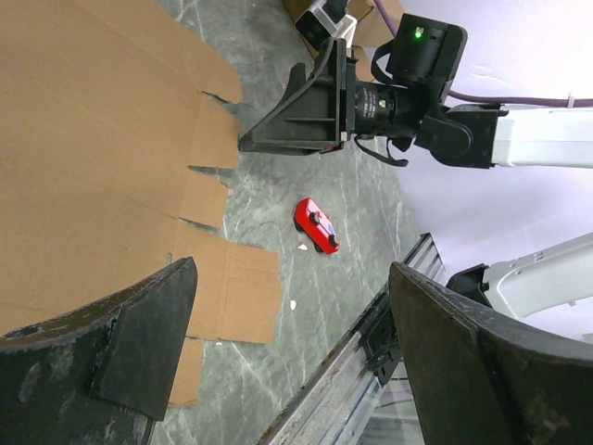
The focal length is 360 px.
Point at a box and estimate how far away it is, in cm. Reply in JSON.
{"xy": [373, 32], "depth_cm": 52.7}
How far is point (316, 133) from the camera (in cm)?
34.8
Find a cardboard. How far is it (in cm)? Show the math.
Position in the image: (186, 384)
Edge pixels: (182, 405), (198, 340)
Size in the image = sqrt((198 - 182)**2 + (405 - 340)**2) = 67 px
Real size ~ 4.7 cm
Depth = focal length * real size / size in the image = 360 * 4.7 / 67 = 25.3 cm
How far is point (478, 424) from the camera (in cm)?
8.1
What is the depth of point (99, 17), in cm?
29.5
